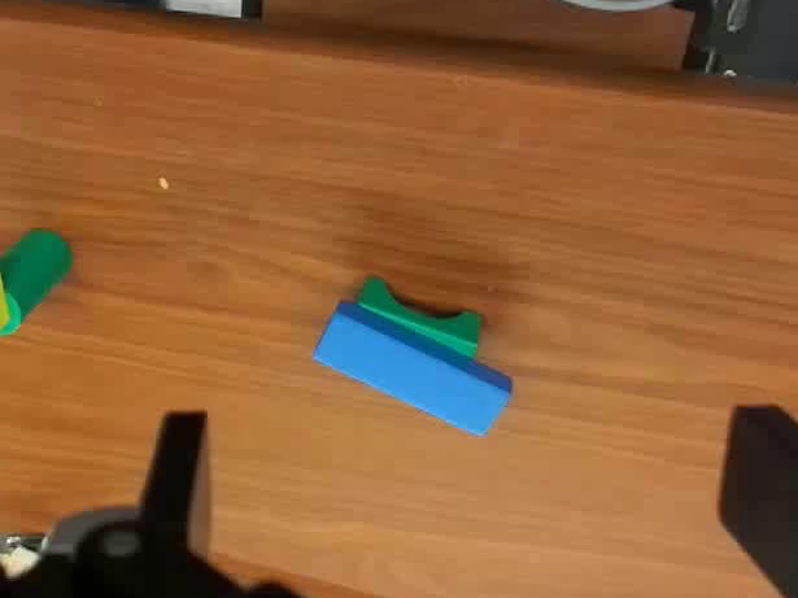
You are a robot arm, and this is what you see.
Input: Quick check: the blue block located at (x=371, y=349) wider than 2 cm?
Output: yep
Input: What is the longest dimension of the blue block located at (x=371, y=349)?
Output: 9.0 cm, roughly.
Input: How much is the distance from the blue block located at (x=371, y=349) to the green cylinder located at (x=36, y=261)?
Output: ~17.7 cm
